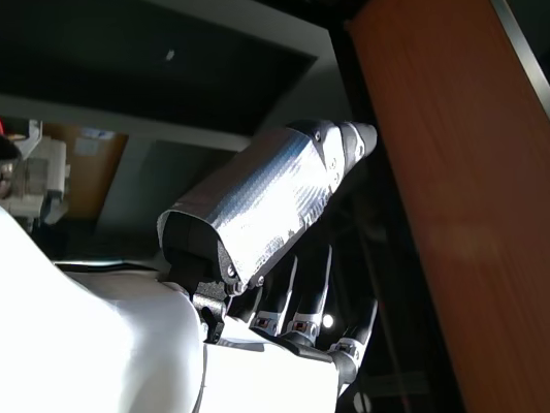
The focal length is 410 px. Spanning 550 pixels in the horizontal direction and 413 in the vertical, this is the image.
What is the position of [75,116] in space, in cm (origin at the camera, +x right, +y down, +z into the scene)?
(-133.0, -60.2, 276.0)

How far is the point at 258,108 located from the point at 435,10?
247.2cm

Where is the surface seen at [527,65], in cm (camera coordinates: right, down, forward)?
(33.0, -18.4, 51.8)

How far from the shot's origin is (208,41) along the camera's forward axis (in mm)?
2440

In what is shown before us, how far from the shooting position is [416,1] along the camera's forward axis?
707mm

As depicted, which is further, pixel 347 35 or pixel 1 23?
pixel 1 23

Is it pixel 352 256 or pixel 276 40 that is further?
pixel 352 256

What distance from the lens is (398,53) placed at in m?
0.738

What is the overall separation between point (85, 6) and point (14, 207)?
2.167m

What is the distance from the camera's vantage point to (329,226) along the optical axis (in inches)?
201.33

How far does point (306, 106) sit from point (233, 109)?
1.794 feet

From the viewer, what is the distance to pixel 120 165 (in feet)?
13.182

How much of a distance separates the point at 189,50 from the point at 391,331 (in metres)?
3.202

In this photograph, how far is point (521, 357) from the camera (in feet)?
1.647

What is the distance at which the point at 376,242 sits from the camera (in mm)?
4326

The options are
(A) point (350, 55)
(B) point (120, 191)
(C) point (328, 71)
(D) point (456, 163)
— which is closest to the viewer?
(D) point (456, 163)

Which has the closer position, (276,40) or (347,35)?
(347,35)

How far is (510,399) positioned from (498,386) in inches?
0.77

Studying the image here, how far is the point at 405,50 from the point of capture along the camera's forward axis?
0.725 metres

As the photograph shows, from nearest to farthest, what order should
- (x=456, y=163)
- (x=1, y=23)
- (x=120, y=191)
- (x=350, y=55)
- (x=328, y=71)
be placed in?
(x=456, y=163) → (x=350, y=55) → (x=1, y=23) → (x=328, y=71) → (x=120, y=191)

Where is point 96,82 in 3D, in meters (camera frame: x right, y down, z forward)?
(-1.146, -0.798, 2.657)

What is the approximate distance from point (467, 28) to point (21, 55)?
2566 mm

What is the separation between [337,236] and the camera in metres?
4.942
